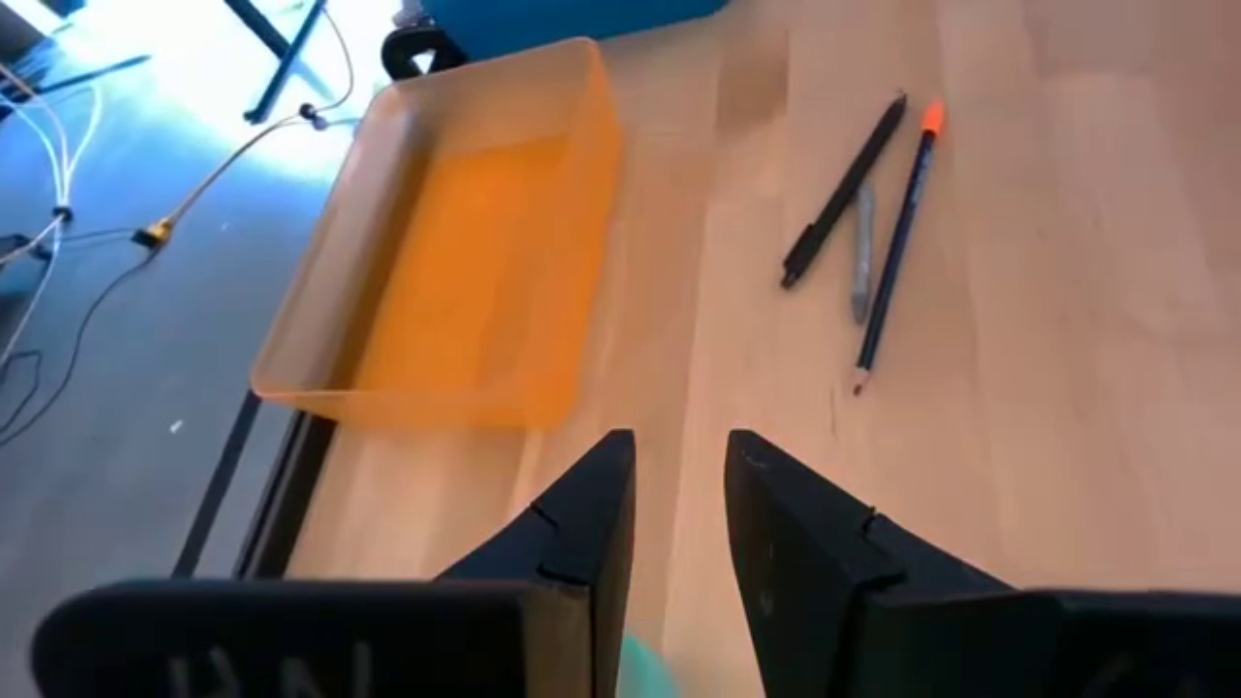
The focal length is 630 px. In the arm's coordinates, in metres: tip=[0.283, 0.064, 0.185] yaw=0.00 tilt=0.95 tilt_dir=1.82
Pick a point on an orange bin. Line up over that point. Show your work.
Orange bin: pixel (429, 336)
Where the gripper would land: (805, 632)
Gap right in the image: about -0.219 m
Gap up in the image: about 0.196 m
Image right, in the arm's axes = (cos(yaw), sin(yaw)) = (cos(0.00), sin(0.00)) = (1.000, 0.000)
Image up, in the arm's axes = (-sin(yaw), cos(yaw)) = (0.000, 1.000)
Move = gap right * image right + gap up * image up = -0.219 * (1.000, 0.000) + 0.196 * (0.000, 1.000) = (-0.219, 0.196) m
Goal = tip + move = (0.283, 0.064) + (-0.219, 0.196) = (0.064, 0.260) m
Distance to move = sqrt((-0.219)^2 + 0.196^2) = 0.294 m
Lined up already (within 0.02 m)? 0.294 >= 0.02, so no
